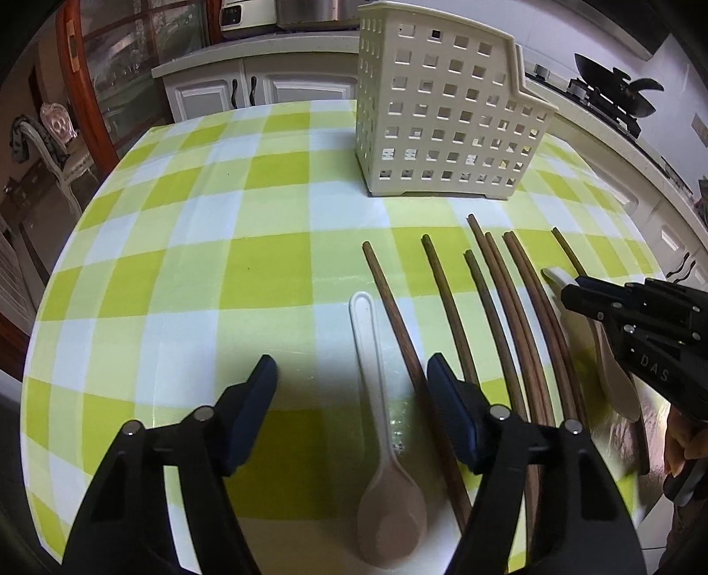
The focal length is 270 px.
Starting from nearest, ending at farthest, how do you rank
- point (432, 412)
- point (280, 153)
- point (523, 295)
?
point (432, 412) → point (523, 295) → point (280, 153)

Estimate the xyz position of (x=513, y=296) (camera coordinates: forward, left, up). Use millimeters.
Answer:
(160, -107, -3)

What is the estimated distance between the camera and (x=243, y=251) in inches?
6.78

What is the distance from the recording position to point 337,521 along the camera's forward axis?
0.09 metres

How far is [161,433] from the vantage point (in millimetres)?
65

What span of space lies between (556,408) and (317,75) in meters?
0.70

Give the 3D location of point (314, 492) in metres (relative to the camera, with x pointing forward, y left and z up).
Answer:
(0.101, 0.018, -0.094)

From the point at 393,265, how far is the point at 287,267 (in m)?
0.07

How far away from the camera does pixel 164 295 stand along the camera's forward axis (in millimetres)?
151

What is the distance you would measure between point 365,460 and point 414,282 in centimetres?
10.6

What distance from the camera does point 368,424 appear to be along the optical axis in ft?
0.40

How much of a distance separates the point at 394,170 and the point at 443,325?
116mm

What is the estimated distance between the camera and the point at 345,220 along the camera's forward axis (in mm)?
191

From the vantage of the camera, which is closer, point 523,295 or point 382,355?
point 382,355

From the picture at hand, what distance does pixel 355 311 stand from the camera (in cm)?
15.2

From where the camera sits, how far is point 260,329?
14.4 cm

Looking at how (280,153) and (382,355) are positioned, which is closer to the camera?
(382,355)

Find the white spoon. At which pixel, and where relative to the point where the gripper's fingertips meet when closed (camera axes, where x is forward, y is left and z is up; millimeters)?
(382,424), offset (-11, -14, -29)
